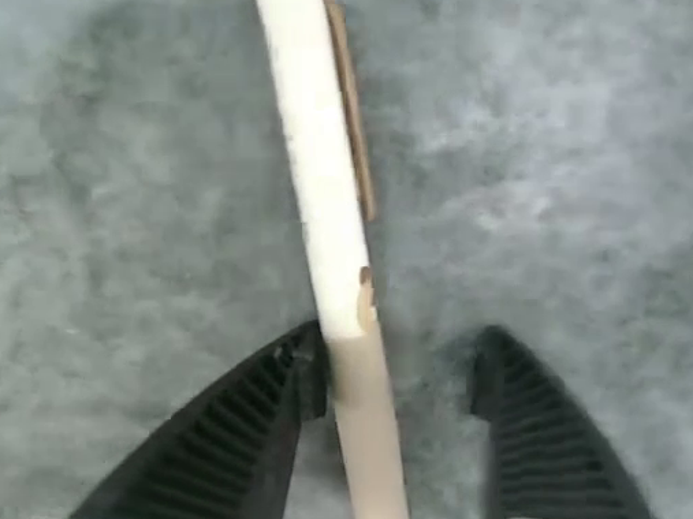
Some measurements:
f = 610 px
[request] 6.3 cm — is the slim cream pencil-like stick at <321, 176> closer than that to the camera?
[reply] No.
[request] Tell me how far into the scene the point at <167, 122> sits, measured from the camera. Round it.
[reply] 11 cm.
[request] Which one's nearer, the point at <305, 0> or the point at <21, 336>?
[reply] The point at <305, 0>.
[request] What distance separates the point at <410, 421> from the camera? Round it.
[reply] 13 cm.
